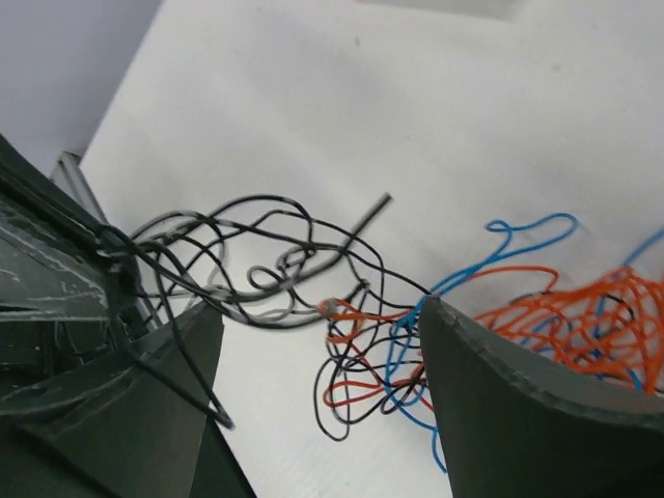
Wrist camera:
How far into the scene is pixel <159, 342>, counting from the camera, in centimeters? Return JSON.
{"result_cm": 10.1}
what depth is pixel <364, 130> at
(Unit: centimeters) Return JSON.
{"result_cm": 28.9}
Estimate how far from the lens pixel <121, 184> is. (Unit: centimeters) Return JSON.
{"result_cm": 46.3}
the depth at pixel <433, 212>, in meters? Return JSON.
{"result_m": 0.249}
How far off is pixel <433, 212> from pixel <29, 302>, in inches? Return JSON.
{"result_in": 7.7}
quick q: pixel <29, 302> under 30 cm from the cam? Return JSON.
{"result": true}
